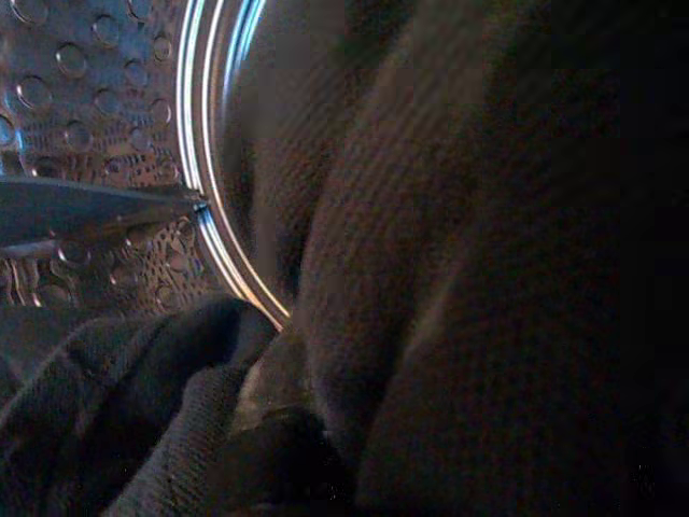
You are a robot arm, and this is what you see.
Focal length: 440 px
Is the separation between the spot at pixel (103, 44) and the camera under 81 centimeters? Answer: Yes.
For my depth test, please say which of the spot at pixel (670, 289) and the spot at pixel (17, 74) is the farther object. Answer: spot at pixel (17, 74)
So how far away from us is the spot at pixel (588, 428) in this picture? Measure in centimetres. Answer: 5.3
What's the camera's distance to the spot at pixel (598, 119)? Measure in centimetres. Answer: 5.3
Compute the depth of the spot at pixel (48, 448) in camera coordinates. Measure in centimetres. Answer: 8.4
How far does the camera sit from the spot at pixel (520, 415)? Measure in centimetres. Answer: 5.3
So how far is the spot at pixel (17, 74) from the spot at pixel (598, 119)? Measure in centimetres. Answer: 38.5
